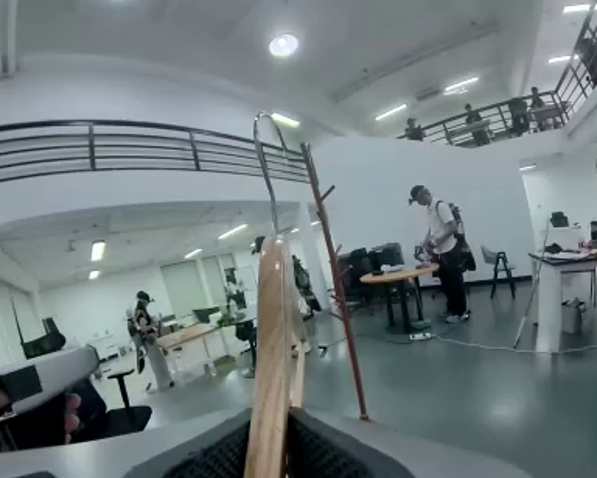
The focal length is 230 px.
Estimate the distance between the camera and the spot at pixel (154, 181). I need it in m. Number only.
2.95
What's the distance from my viewpoint to the spot at pixel (387, 123) in m? Number only.
7.83
how far away is the spot at pixel (417, 108) from the camera in this shot
I need it in m. Number only.
7.13
I wonder if the spot at pixel (414, 97) is further away from the camera than the spot at pixel (481, 212).
yes
From the viewpoint of this shot, is the spot at pixel (101, 162) under 4 m away?
yes
What distance is the spot at pixel (352, 318) from the camera at in m? Number only.
4.26
